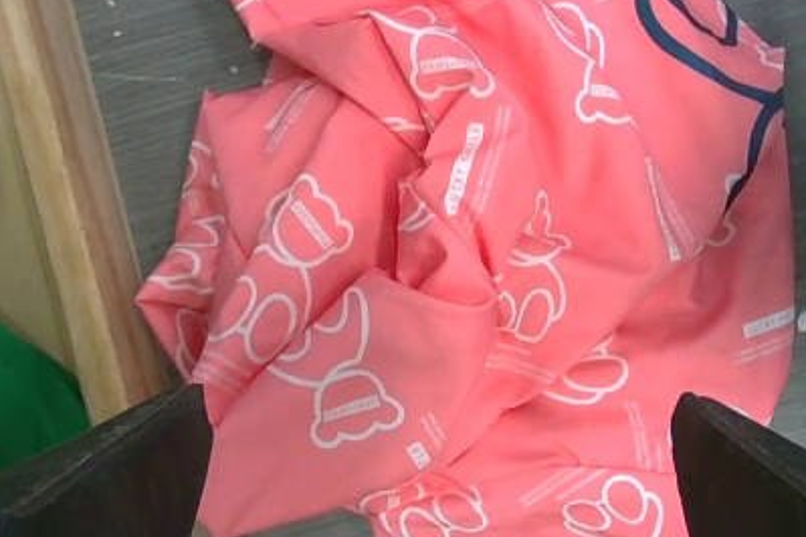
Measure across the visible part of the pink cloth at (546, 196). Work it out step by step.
Actual size: about 25.3 cm
Edges: (185, 195), (789, 197)
Size in pixels = sqrt((789 - 185)^2 + (197 - 195)^2) = 604 px
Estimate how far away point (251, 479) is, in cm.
26.4
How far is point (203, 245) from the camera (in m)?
0.305
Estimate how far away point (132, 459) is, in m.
0.112
